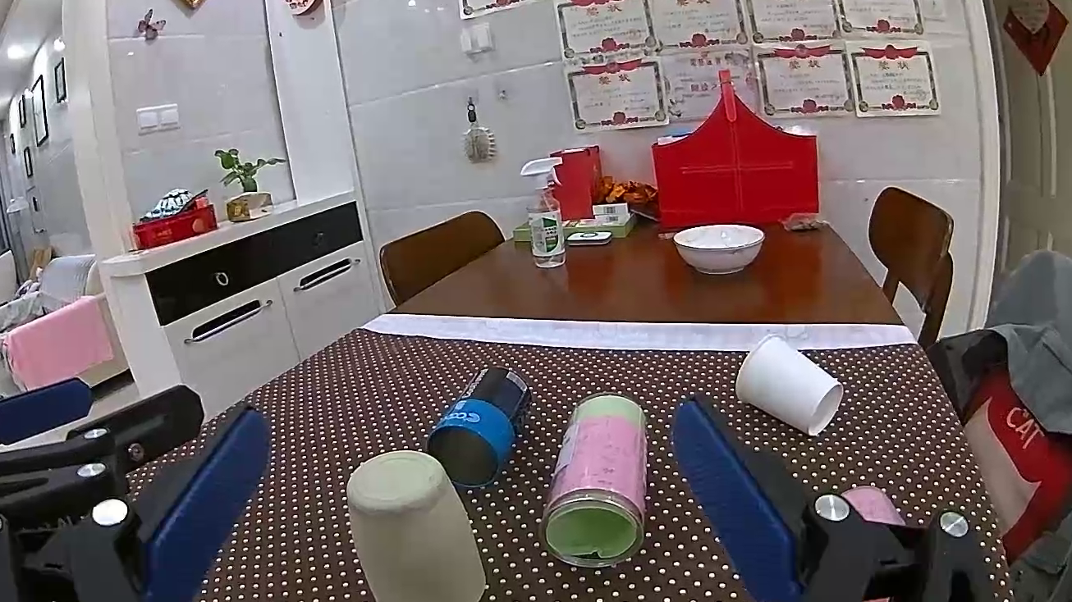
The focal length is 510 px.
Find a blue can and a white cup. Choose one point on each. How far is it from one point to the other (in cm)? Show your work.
Blue can: at (474, 435), depth ≈ 39.5 cm
White cup: at (410, 527), depth ≈ 25.3 cm
Difference in the image plane ≈ 3.7 cm
Depth difference = 39.5 − 25.3 = 14.2 cm
Straight-line distance = √(difference in the image plane² + depth difference²) = √(3.7² + 14.2²) = 14.7 cm
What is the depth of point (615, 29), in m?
1.286
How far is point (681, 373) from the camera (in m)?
0.523
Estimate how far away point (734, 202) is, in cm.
108.5
